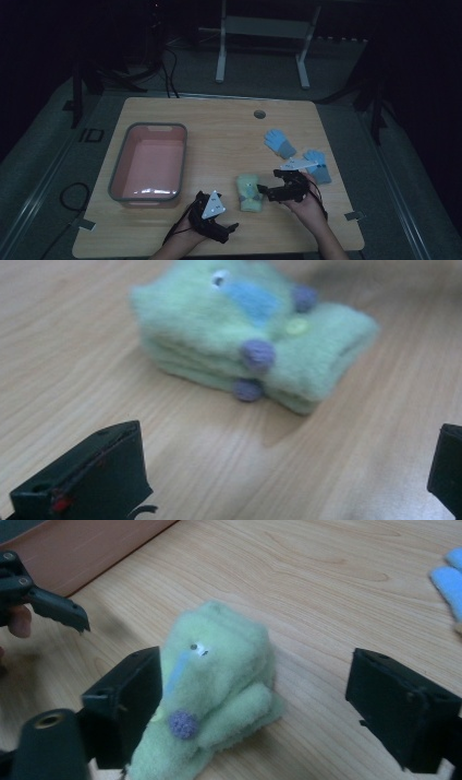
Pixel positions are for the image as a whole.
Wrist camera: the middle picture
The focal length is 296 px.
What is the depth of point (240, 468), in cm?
13.6
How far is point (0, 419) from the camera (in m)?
0.16
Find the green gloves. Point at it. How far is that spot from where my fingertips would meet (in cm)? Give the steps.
Where the fingertips would meet: pixel (284, 443), depth ≈ 11.4 cm
Green gloves: pixel (257, 330), depth ≈ 14.1 cm
Forward = object depth − fingertip depth = 14.1 − 11.4 = 2.7 cm
Right of the fingertips ≈ -1.1 cm
Down from the fingertips ≈ -5.2 cm
Distance = √(forward² + right² + down²) = √(2.7² + (-1.1)² + (-5.2)²) = 6.0 cm
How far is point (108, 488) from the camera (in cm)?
7.2
